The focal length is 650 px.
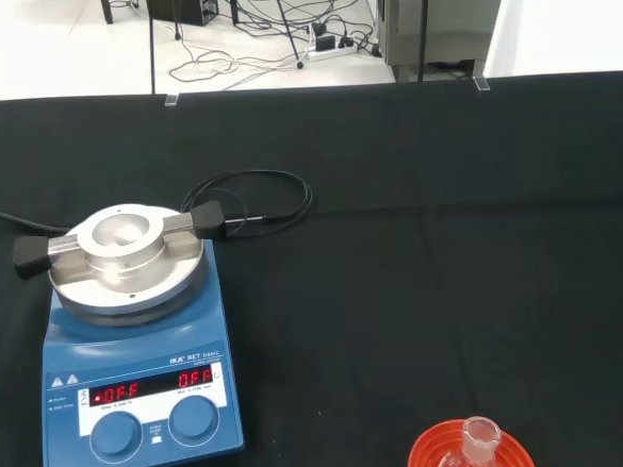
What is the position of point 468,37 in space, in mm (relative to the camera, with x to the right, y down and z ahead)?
(566, -710, 2372)

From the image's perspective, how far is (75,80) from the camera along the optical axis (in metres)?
2.59

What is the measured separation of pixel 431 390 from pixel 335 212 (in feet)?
0.92

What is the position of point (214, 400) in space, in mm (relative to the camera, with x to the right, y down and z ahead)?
(-81, 141, 546)

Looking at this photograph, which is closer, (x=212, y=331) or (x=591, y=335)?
(x=212, y=331)

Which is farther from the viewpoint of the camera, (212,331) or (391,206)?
(391,206)

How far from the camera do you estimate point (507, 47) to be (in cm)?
175.6

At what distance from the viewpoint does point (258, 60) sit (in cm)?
272.9

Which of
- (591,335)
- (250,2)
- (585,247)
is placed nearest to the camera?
(591,335)

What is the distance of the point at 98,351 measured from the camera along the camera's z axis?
0.57 m

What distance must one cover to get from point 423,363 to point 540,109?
1.758 feet

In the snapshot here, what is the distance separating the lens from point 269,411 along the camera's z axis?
0.58 meters

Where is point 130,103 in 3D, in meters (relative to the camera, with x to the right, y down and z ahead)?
(-0.284, -0.204, 1.028)

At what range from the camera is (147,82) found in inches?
101.19

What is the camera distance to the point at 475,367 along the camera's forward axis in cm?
61.6

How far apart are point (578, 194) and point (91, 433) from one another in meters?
0.63

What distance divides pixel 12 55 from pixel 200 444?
2698 millimetres

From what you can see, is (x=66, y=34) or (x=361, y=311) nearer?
(x=361, y=311)

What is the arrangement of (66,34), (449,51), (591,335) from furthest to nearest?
(66,34), (449,51), (591,335)

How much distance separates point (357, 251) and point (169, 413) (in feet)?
0.98

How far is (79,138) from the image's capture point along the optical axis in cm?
95.0

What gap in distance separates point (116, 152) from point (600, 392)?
0.68 metres

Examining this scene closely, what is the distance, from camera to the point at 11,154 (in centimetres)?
92.1
